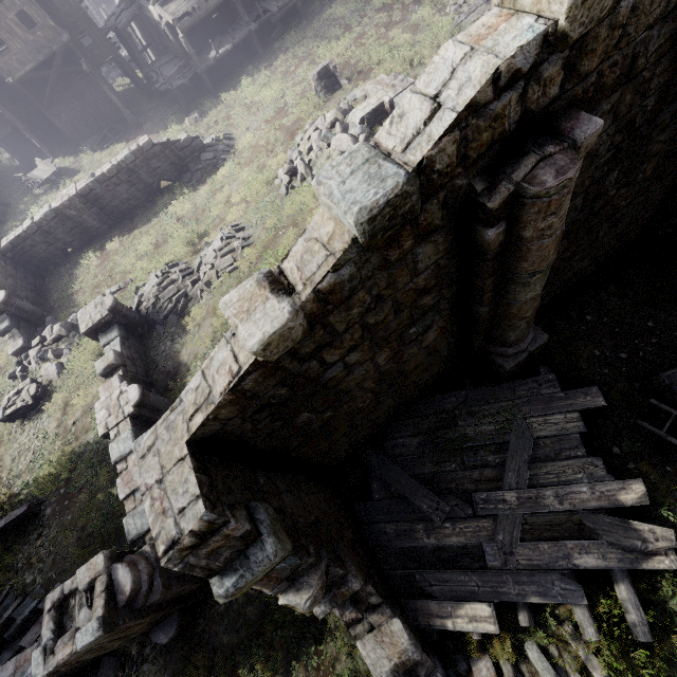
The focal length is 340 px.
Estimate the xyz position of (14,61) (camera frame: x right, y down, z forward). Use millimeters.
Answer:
(-21626, -18451, 22578)

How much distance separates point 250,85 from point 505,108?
25.1 metres

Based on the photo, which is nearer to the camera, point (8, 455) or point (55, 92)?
point (8, 455)

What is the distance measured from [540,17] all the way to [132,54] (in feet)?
125

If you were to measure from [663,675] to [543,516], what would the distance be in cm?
218

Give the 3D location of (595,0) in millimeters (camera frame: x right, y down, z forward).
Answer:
(1933, -2547, 2551)

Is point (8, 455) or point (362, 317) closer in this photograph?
point (362, 317)

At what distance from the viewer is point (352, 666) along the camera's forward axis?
20.5ft

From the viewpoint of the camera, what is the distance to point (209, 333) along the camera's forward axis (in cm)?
1247

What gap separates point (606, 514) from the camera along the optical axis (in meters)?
5.30

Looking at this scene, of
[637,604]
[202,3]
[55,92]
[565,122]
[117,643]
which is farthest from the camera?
[55,92]

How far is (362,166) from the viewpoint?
2982 mm

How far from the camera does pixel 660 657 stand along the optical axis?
4.73 metres

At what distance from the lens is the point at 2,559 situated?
33.1 feet

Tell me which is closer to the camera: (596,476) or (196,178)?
(596,476)

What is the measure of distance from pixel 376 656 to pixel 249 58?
117 feet

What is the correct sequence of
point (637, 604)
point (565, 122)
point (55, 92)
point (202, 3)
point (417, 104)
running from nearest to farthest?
point (417, 104) → point (565, 122) → point (637, 604) → point (202, 3) → point (55, 92)

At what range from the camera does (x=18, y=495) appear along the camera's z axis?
38.3ft

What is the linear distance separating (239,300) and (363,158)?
1.77 meters

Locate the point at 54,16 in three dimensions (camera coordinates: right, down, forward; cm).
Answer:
(-1997, -2264, 2380)

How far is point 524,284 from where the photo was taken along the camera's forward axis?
4.48 meters

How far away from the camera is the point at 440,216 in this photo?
3441 mm

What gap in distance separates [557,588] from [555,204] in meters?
5.56
